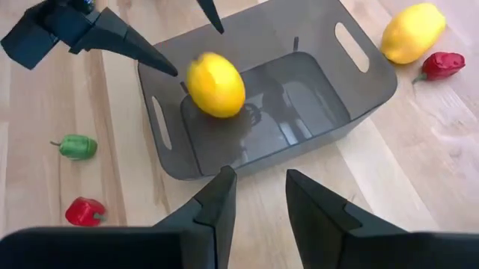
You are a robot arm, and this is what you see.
* **fingers to the green pepper near (77, 148) forward along the approach axis (millimetres):** 154
* **L/R of the yellow lemon near (415, 29) w.r.t. gripper:** right
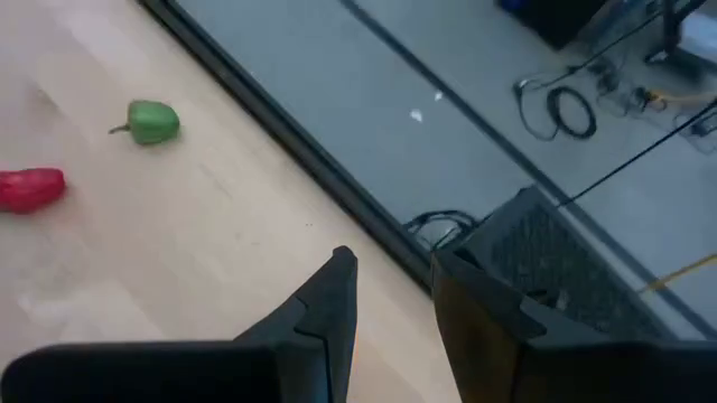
* **fingers to the green pepper forward along the approach axis (millimetres):** 180
* **L/R of the green pepper w.r.t. gripper:** left
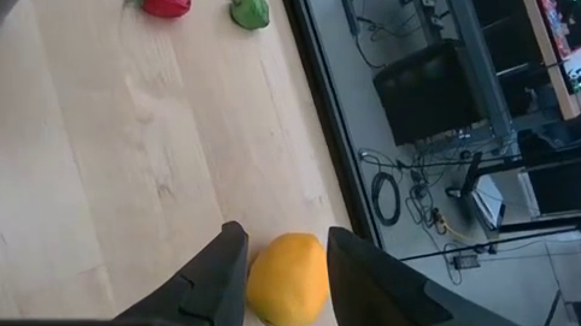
* **fingers to the green pepper forward along the approach axis (millimetres):** 272
* **L/R of the green pepper w.r.t. gripper:** left
